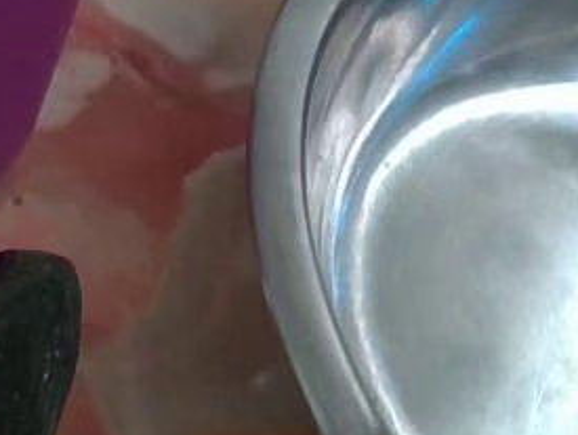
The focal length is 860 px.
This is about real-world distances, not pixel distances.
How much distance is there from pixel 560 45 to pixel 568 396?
8.0cm

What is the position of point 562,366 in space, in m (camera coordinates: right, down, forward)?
(0.056, 0.031, 0.174)

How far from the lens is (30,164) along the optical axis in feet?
0.524

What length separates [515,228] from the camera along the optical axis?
0.612 ft

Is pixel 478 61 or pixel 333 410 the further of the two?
pixel 478 61

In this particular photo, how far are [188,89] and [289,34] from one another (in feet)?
0.147

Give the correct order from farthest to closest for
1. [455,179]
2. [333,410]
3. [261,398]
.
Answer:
[455,179], [261,398], [333,410]

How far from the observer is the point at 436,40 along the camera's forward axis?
178mm

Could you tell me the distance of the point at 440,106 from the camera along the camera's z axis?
189 mm

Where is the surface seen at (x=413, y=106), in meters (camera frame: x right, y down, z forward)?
(0.027, -0.024, 0.184)

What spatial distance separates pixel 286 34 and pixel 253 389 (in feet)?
0.201

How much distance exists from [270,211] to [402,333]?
55 millimetres

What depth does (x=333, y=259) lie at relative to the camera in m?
0.163

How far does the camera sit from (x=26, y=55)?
0.126 m

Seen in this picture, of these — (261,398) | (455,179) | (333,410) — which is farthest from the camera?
(455,179)

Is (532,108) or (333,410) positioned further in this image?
(532,108)

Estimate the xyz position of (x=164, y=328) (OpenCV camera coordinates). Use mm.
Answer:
(-22, 20, 151)

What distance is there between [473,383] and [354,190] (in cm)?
4.5

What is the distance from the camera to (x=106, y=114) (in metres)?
0.170

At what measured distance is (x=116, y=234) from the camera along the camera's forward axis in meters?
0.157

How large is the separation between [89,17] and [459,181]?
87 millimetres

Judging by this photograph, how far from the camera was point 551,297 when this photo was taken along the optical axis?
0.597 feet
